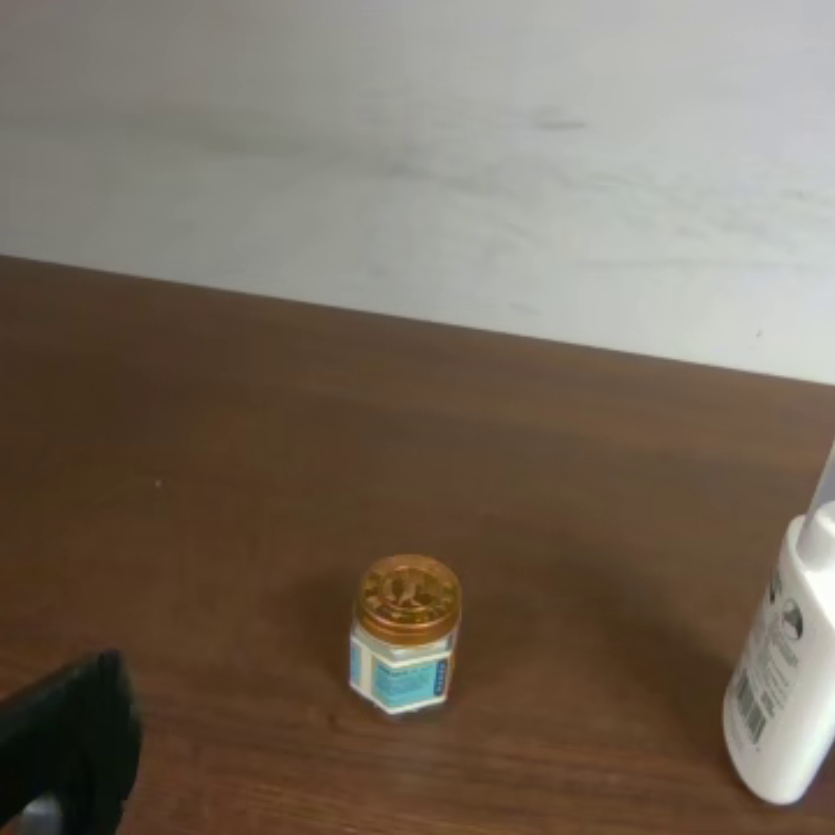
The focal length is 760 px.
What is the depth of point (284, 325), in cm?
60.4
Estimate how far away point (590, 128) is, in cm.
56.0
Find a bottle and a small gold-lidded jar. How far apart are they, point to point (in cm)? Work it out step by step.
Bottle: pixel (822, 625), depth ≈ 23.1 cm
Small gold-lidded jar: pixel (404, 627), depth ≈ 26.8 cm
Difference across the image ≈ 13.4 cm
Depth difference = 26.8 − 23.1 = 3.7 cm
Total distance = √(difference across the image² + depth difference²) = √(13.4² + 3.7²) = 13.9 cm
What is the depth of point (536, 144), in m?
0.571
